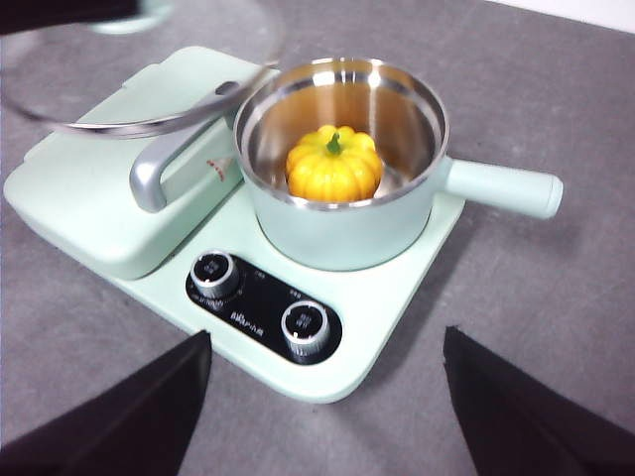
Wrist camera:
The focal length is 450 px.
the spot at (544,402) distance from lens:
8.2 centimeters
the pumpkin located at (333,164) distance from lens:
35.3 centimeters
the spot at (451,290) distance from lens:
40.1 centimeters
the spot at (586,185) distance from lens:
45.9 centimeters
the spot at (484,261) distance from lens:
41.6 centimeters
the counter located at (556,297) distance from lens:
39.1 centimeters
